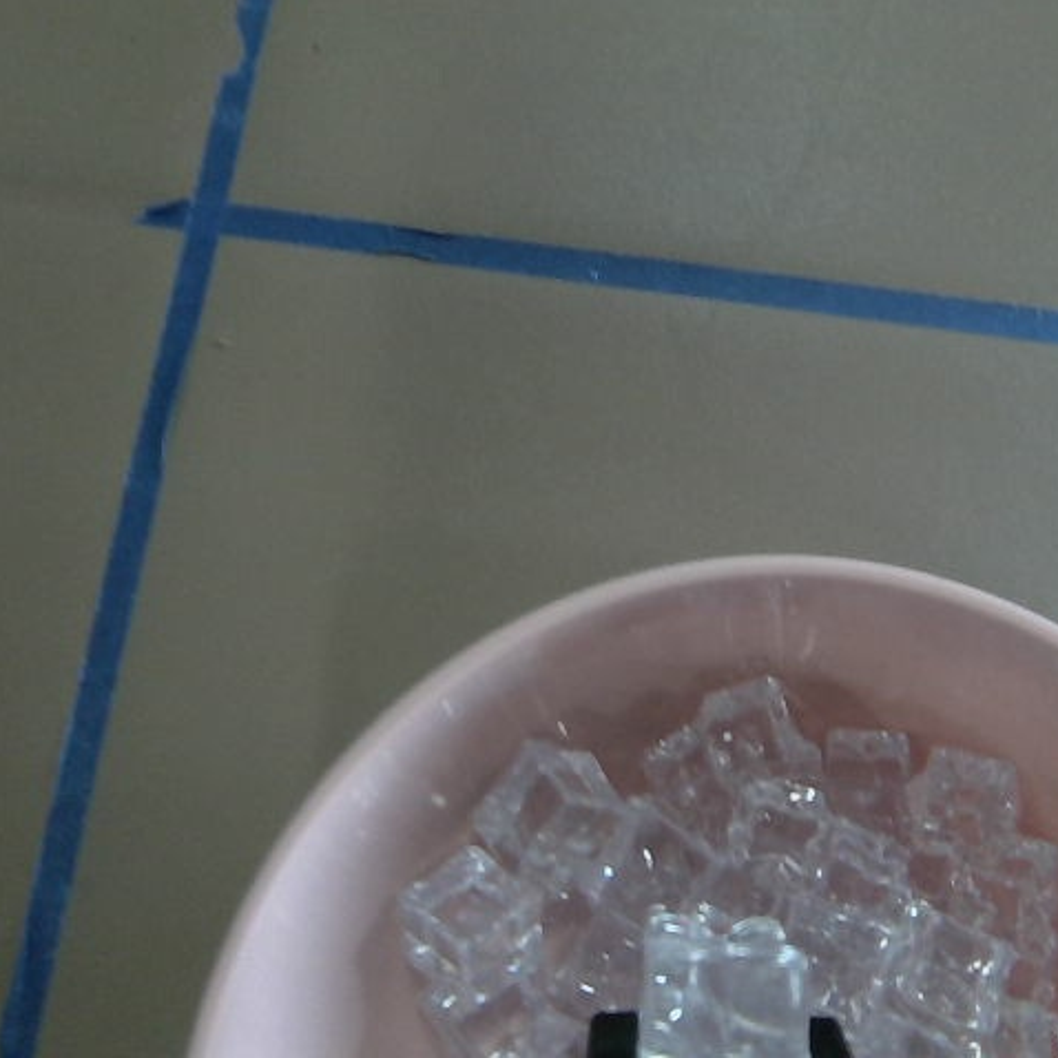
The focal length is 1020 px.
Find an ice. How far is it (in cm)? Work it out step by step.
Position in the image: (472, 919)
Edges: (417, 968), (532, 888)
Size in the image = sqrt((532 - 417)^2 + (968 - 888)^2) = 140 px
Physical size ≈ 3.1 cm
Distance from the camera = focal length * physical size / size in the image = 1020 * 3.1 / 140 = 22.6 cm
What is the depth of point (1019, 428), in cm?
28.9
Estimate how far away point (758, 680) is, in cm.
23.6
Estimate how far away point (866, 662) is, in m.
0.218
